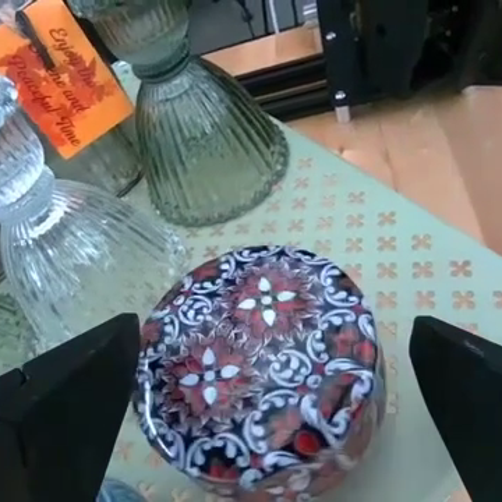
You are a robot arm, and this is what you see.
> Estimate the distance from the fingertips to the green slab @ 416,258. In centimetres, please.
6.8
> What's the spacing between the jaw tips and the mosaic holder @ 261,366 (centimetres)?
1.6
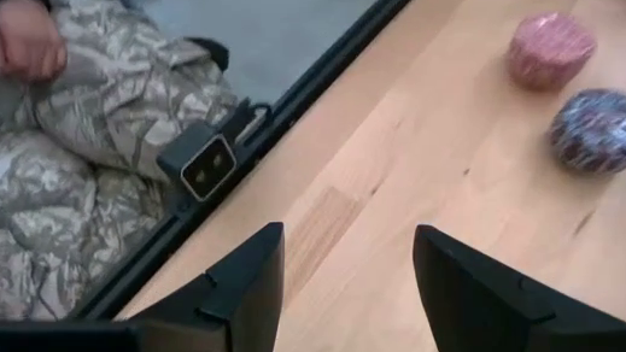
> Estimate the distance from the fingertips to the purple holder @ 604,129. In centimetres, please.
26.0
